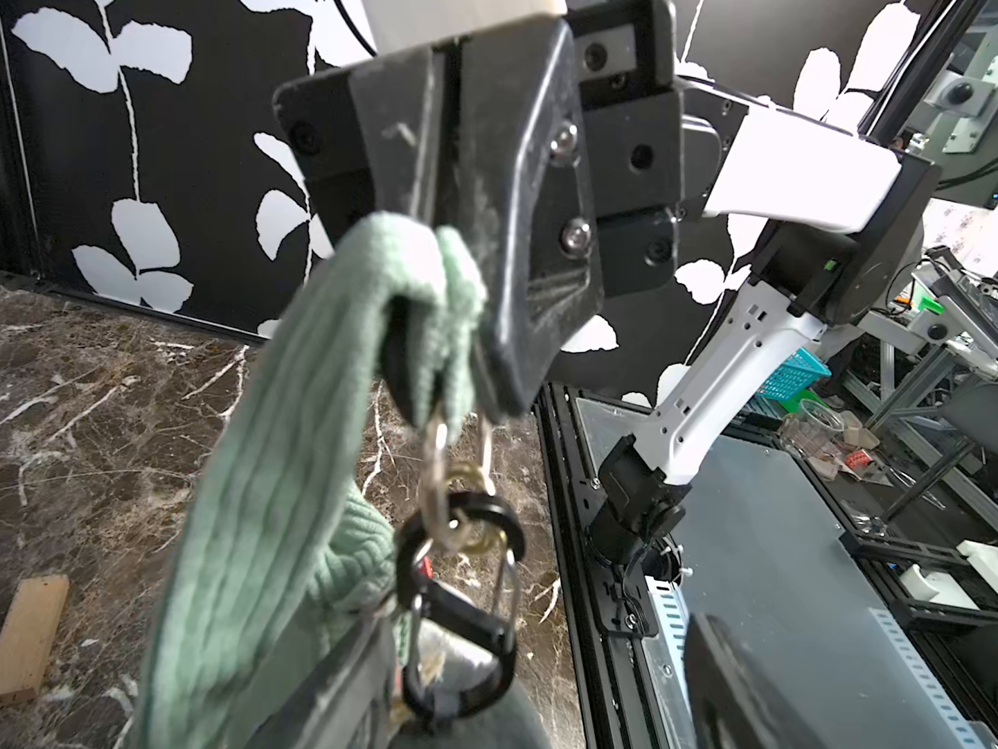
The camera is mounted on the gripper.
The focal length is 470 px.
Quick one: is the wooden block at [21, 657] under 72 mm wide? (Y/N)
Y.

